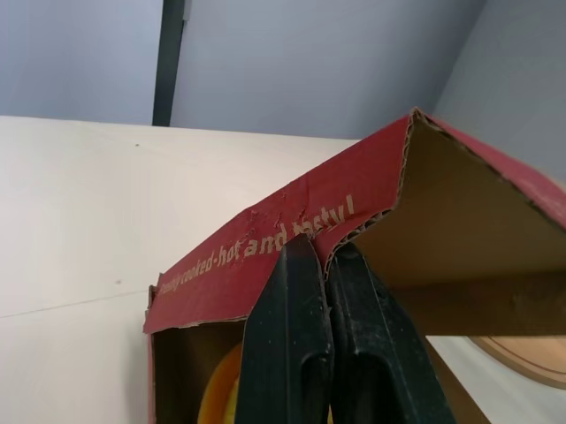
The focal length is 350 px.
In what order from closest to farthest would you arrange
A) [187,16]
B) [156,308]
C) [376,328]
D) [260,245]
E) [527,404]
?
1. [376,328]
2. [260,245]
3. [156,308]
4. [527,404]
5. [187,16]

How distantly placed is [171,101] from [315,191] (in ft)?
2.894

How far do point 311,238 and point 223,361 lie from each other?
0.145m

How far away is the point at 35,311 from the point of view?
0.863 feet

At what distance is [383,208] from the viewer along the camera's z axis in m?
0.080

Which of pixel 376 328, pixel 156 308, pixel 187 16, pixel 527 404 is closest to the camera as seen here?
pixel 376 328

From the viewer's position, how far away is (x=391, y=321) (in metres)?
0.064

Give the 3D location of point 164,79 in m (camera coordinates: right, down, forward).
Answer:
(-0.298, -0.327, 0.850)

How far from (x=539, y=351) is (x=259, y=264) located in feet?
1.322

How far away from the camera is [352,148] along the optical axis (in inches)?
3.73

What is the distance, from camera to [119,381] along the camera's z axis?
0.232m

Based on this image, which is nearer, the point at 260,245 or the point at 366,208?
the point at 366,208

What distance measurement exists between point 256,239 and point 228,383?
111mm

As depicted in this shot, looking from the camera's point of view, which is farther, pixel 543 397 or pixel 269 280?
pixel 543 397

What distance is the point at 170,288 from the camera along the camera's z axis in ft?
0.635

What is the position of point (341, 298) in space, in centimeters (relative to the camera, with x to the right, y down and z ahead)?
(1.1, 1.6, 6.7)

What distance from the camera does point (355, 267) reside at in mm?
74

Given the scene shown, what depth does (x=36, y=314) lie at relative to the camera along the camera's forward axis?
0.261 metres

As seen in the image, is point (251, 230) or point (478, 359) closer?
point (251, 230)

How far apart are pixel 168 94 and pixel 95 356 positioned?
76.3 cm

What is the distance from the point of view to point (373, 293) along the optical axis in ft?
0.226

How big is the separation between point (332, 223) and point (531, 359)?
0.388 meters

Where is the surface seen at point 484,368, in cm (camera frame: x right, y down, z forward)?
(19.6, 15.3, 34.3)
